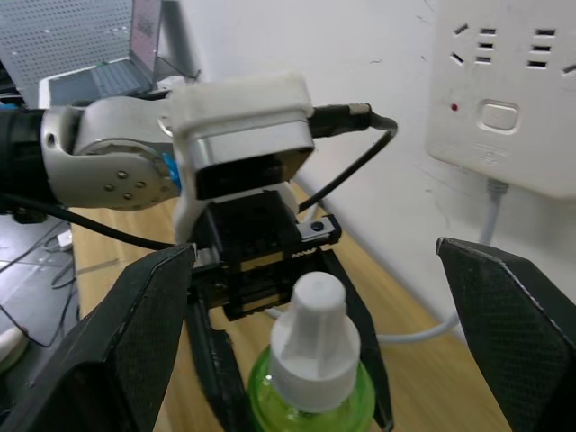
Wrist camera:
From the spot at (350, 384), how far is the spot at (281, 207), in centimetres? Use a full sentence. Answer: The vector from the spot at (350, 384) to the spot at (281, 207) has a length of 7.9 cm.
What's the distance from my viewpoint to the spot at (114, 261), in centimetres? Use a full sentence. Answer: Relative to the camera, the spot at (114, 261) sits at a depth of 41.0 cm.
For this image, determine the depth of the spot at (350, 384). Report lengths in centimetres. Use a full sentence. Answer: In camera coordinates, the spot at (350, 384) has a depth of 11.1 cm.
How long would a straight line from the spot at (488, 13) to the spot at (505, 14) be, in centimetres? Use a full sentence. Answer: The segment joining the spot at (488, 13) and the spot at (505, 14) has a length of 0.8 cm.
